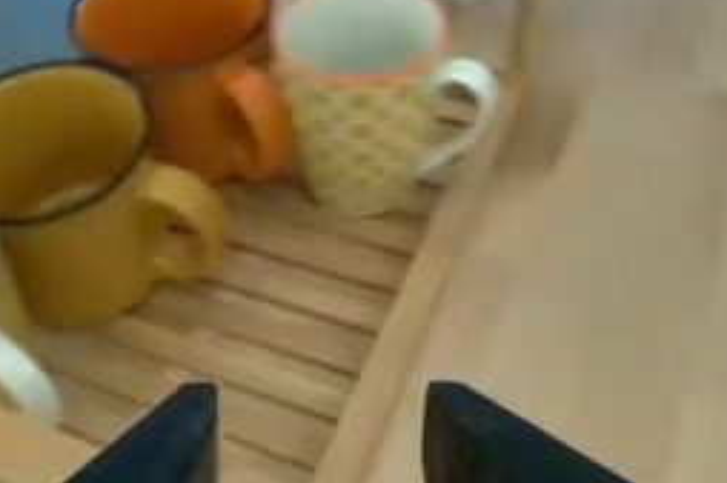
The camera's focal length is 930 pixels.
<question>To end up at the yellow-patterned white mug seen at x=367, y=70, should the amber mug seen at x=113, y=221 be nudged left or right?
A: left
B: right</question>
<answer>B</answer>
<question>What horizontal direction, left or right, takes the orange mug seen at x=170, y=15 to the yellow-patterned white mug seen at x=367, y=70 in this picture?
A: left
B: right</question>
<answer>B</answer>
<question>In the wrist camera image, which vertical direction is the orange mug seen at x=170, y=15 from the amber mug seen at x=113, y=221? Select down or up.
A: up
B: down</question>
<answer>A</answer>
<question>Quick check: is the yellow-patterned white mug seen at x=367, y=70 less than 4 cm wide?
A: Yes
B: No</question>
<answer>B</answer>
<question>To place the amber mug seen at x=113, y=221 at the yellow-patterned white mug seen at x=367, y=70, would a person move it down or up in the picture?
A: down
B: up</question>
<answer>B</answer>
